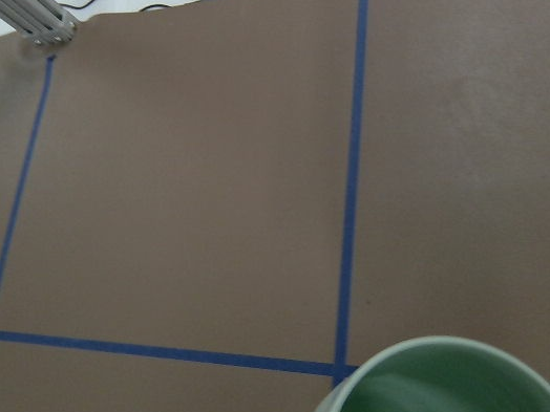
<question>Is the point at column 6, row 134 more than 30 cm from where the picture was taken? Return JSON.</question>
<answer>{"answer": true}</answer>
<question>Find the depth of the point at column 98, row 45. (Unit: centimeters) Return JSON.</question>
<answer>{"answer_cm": 60.2}</answer>
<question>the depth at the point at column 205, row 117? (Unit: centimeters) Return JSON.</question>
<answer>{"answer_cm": 51.9}</answer>
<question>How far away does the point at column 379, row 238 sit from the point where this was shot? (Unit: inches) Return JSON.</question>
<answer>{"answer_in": 16.7}</answer>
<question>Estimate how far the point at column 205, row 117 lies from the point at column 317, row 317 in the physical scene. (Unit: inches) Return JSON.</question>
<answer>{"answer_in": 9.5}</answer>
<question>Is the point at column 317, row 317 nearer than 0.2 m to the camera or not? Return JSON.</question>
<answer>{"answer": false}</answer>
